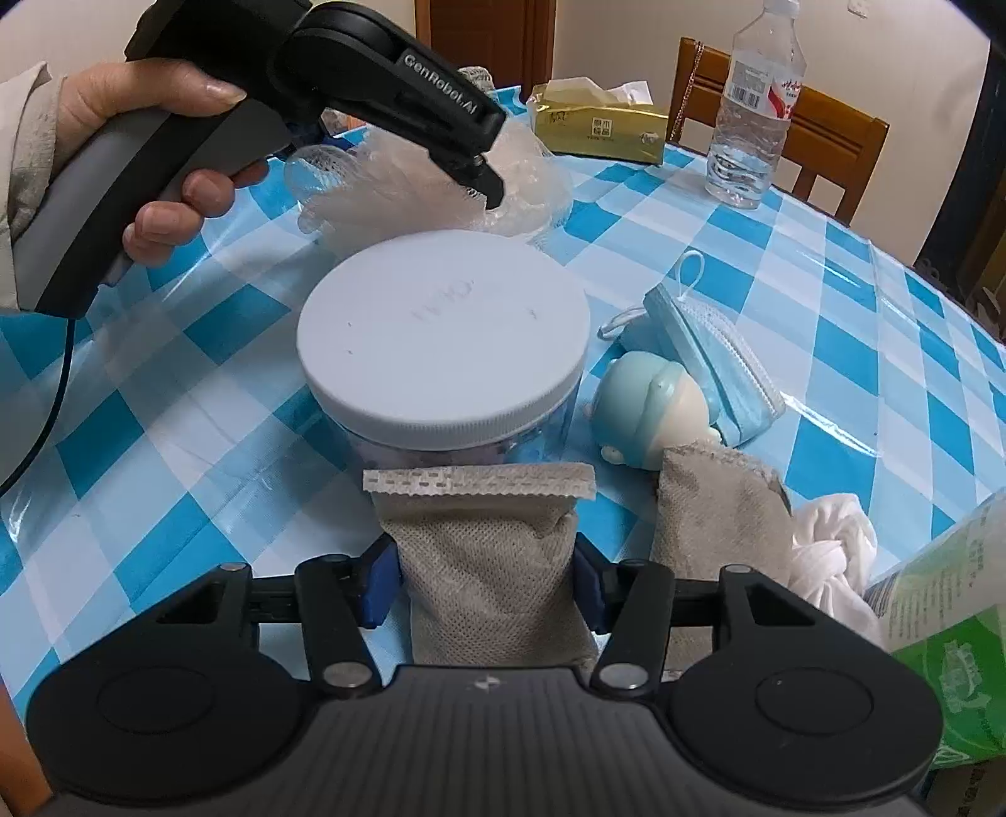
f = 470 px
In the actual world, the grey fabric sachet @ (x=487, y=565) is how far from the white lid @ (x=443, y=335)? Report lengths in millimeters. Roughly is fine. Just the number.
69
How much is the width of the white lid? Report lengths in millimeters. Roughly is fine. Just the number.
90
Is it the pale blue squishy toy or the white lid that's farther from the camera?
pale blue squishy toy
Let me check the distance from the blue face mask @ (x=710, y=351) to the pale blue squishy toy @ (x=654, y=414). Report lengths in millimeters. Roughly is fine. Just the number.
62
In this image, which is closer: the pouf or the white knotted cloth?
white knotted cloth
